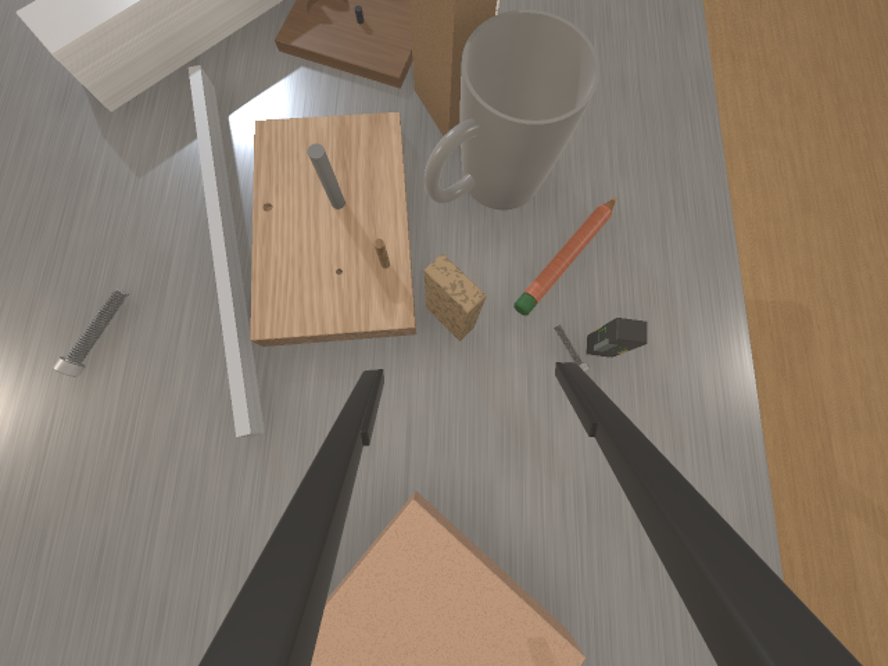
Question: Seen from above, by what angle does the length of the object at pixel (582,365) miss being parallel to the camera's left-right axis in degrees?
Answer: Around 62°.

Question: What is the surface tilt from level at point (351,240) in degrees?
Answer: Around 0°.

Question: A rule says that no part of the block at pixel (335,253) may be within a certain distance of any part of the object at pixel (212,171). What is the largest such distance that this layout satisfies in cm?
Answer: Around 0.8 centimeters.

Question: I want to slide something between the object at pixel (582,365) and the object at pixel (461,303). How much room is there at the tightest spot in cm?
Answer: Around 5.8 centimeters.

